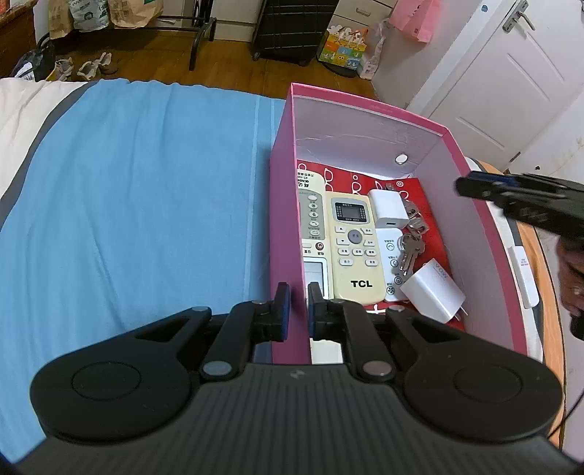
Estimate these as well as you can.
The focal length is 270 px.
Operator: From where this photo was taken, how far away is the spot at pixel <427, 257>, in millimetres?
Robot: The camera is 284 millimetres from the spot at pixel <427, 257>.
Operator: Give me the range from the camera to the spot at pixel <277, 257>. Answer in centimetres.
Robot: About 21.2 centimetres from the camera.
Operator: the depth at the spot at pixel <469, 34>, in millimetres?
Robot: Close to 784 millimetres.
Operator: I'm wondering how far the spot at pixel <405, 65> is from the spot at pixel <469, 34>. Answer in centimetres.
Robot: They're about 44.7 centimetres apart.
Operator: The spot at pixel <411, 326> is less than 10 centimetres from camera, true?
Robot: yep
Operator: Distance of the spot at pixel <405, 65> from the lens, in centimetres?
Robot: Depth: 119.4 centimetres.
